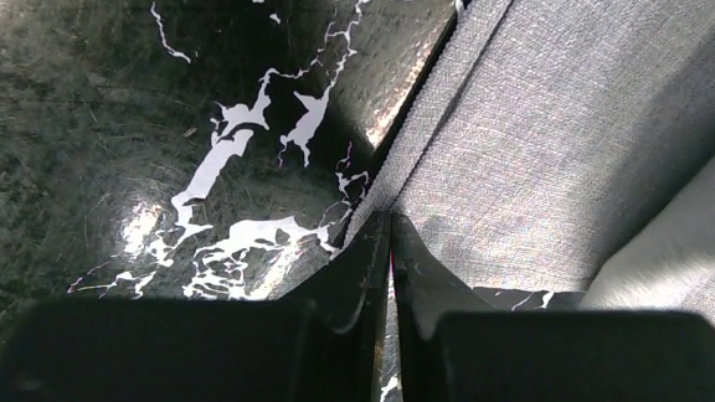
Is the gripper lined up with the grey cloth at x=621, y=37 to within 50mm? Return a boolean.
false
Please estimate how far the grey cloth at x=621, y=37 lies ahead of the gripper tips along its pointing axis. [mm] Just the number.
36
